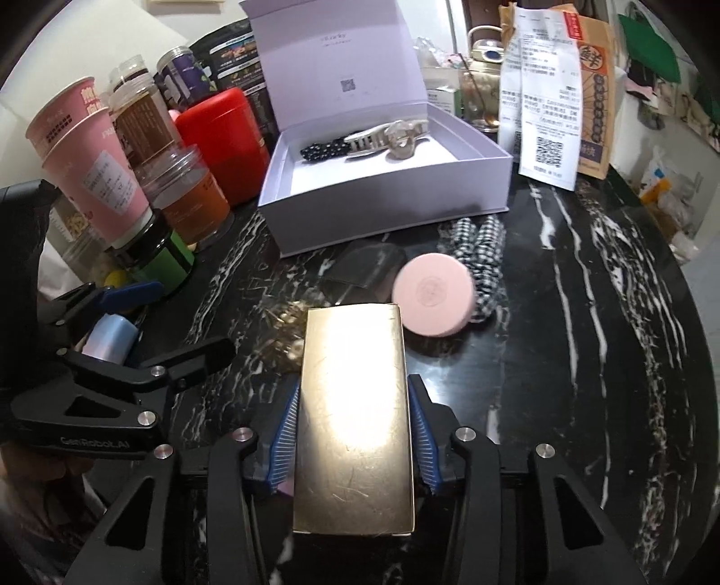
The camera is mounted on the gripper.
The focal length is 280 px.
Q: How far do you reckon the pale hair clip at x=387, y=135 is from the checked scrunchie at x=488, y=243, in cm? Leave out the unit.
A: 22.0
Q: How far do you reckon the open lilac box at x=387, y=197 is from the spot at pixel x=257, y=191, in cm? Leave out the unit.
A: 20.6
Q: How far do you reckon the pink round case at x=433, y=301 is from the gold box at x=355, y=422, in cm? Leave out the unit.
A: 8.6
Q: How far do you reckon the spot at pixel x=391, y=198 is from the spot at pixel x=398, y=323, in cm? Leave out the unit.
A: 13.3
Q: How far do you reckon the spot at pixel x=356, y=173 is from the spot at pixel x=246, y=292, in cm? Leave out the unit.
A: 19.8
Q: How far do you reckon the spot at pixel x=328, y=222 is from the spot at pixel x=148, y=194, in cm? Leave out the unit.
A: 20.5
